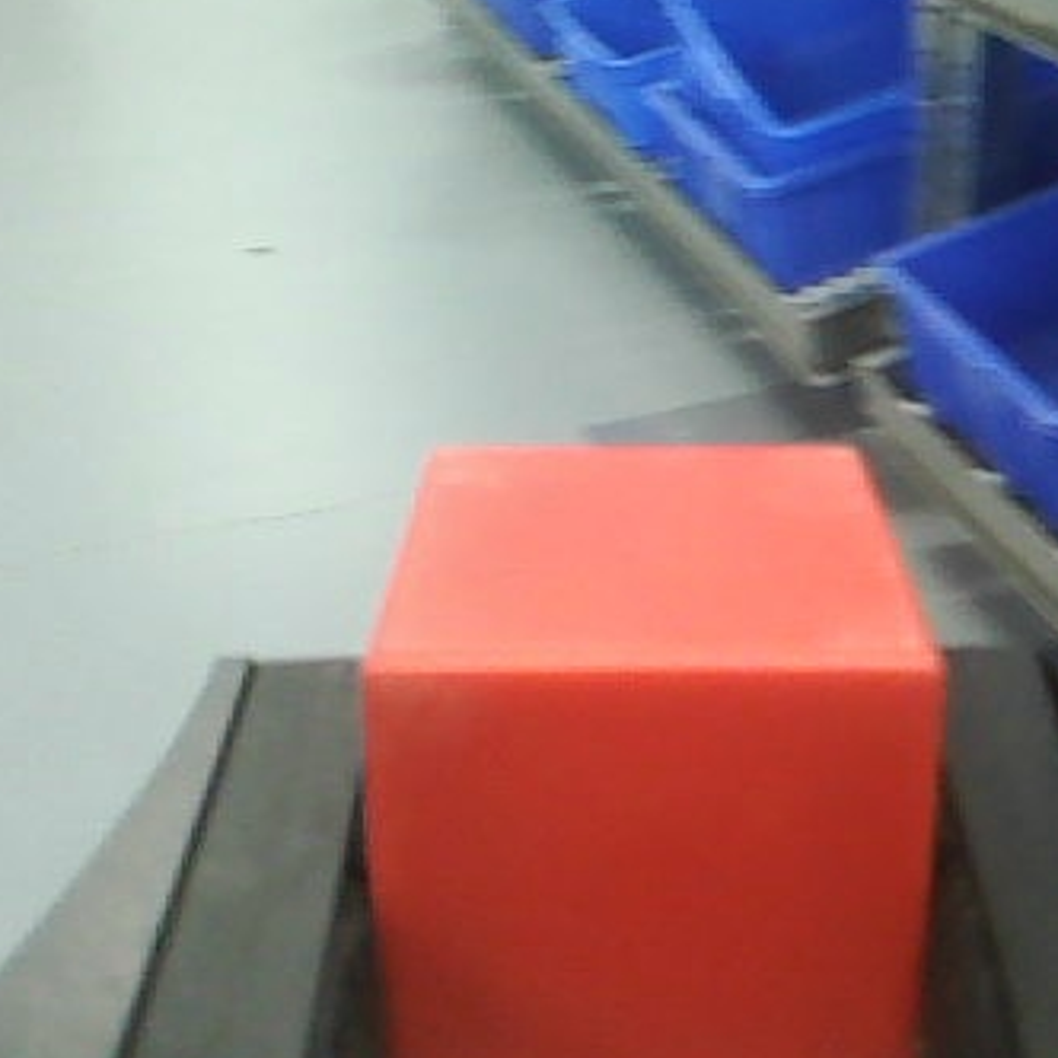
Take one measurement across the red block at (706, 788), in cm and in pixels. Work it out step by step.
True span: about 3.4 cm
Opposite edges: (367, 791), (934, 786)
Apparent span = sqrt((934 - 367)^2 + (791 - 786)^2) = 567 px
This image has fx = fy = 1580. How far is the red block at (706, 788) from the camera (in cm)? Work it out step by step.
Depth = focal length * true span / apparent span = 1580 * 3.4 / 567 = 9.5 cm
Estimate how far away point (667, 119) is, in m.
2.050
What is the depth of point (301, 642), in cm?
169.9
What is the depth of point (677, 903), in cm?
9.7
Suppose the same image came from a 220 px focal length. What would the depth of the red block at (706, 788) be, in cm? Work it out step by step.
Depth = focal length * true span / apparent span = 220 * 3.4 / 567 = 1.3 cm
